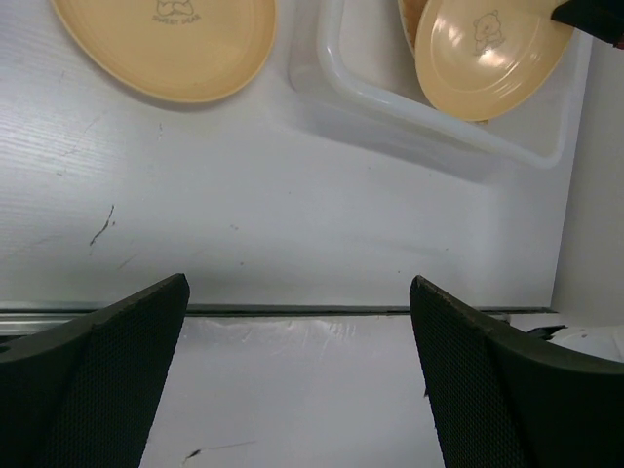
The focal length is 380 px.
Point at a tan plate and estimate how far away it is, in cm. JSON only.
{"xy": [180, 51], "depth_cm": 35.7}
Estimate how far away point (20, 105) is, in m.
0.302
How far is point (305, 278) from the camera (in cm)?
46.2
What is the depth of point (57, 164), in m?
0.319
